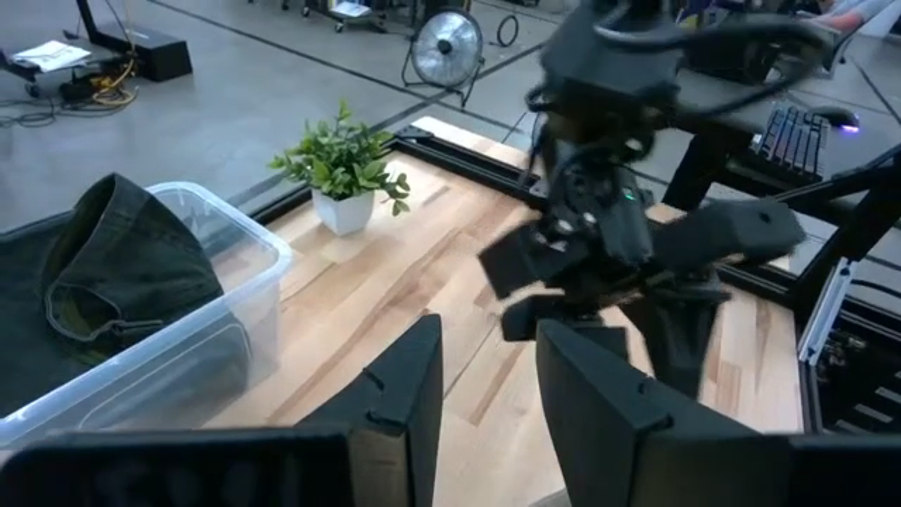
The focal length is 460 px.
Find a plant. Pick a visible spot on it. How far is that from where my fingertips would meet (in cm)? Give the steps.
Where the fingertips would meet: pixel (496, 340), depth ~ 11.0 cm
Plant: pixel (335, 161), depth ~ 59.2 cm
Ahead = object depth - fingertip depth = 59.2 - 11.0 = 48.2 cm
Right of the fingertips ~ -16.4 cm
Down from the fingertips ~ -14.7 cm
Distance = sqrt(ahead**2 + right**2 + down**2) = sqrt(48.2**2 + (-16.4)**2 + (-14.7)**2) = 53.0 cm
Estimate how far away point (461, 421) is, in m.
0.47
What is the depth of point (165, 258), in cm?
44.4
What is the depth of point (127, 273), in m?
0.42
